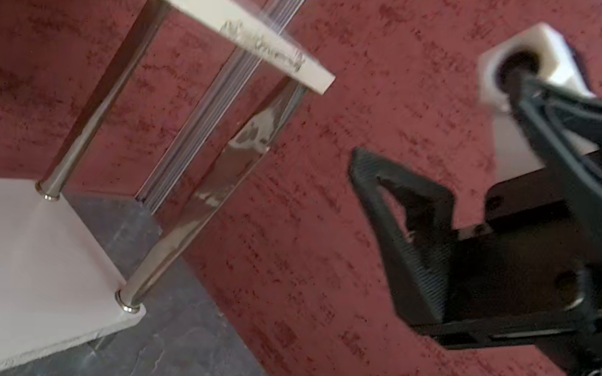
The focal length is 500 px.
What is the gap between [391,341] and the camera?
0.729 metres

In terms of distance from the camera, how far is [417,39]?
0.754 metres

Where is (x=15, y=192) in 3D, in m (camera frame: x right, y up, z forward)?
(-0.303, -0.001, 0.480)

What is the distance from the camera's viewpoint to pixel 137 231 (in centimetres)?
74.9

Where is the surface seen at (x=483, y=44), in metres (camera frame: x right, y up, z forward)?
(0.211, 0.160, 0.725)

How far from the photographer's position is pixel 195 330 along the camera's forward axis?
2.168 feet

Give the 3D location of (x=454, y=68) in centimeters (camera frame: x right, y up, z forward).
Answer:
(18.1, 13.7, 73.5)

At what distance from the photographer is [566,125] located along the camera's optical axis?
205mm

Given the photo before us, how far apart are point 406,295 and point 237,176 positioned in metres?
0.246

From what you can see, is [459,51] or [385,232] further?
[459,51]

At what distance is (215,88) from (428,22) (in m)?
0.314

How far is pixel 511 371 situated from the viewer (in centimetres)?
67.7

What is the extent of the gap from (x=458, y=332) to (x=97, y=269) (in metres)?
0.370

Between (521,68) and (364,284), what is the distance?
49.6 centimetres

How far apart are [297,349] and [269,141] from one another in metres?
0.425

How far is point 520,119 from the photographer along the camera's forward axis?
0.185 meters

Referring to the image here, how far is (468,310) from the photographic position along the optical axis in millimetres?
238

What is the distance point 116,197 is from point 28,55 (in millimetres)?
338

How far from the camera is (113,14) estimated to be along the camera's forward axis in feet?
1.931
